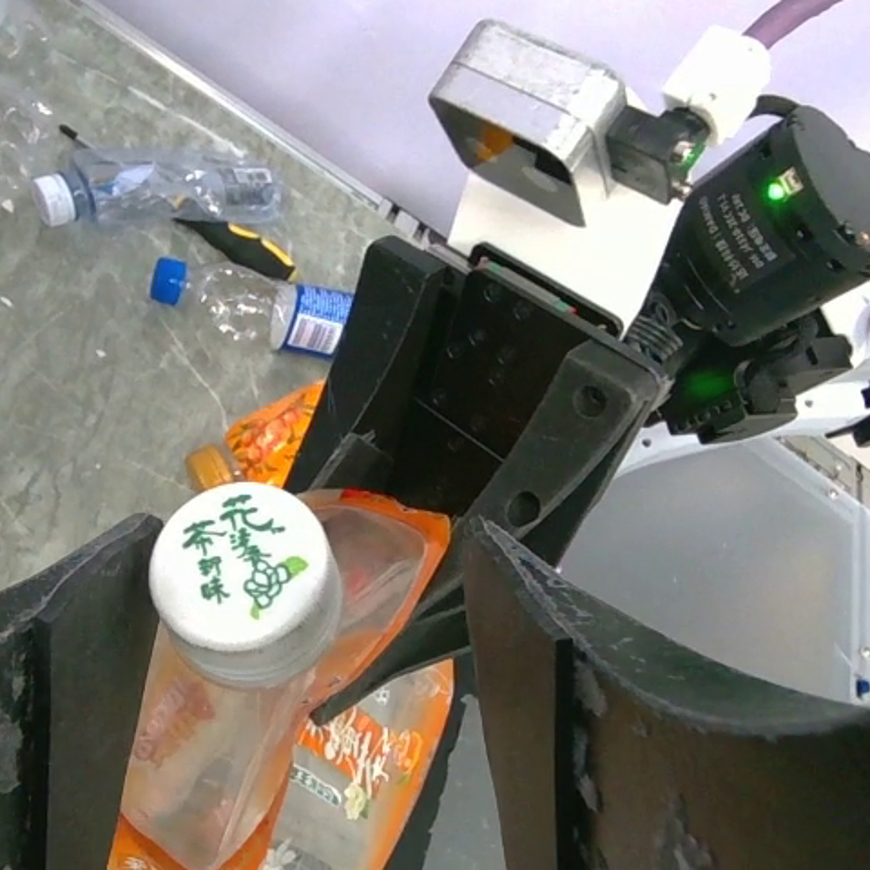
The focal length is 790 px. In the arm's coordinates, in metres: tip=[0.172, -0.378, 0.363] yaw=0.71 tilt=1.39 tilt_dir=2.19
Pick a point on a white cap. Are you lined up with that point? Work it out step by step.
White cap: at (241, 562)
Going straight down, the gripper lands at: (58, 734)
Gap right in the picture ≈ -0.017 m, ignoring height (the point only appears right of the landing spot because of the viewpoint)
Gap up in the picture ≈ -0.012 m, ignoring height (the point only appears above the landing spot because of the viewpoint)
Picture right, in the arm's axes = (cos(yaw), sin(yaw)) = (cos(0.71), sin(0.71)) = (0.758, 0.652)
Picture up, in the arm's axes = (-sin(yaw), cos(yaw)) = (-0.652, 0.758)
Move = gap right × picture right + gap up × picture up = -0.017 × (0.758, 0.652) + (-0.012) × (-0.652, 0.758) = (-0.005, -0.020) m
Target = tip + move = (0.172, -0.378) + (-0.005, -0.020) = (0.167, -0.398) m
Length of the move = √((-0.005)² + (-0.020)²) = 0.021 m
Lined up (within 0.02 m)? 0.021 ≥ 0.02, so no
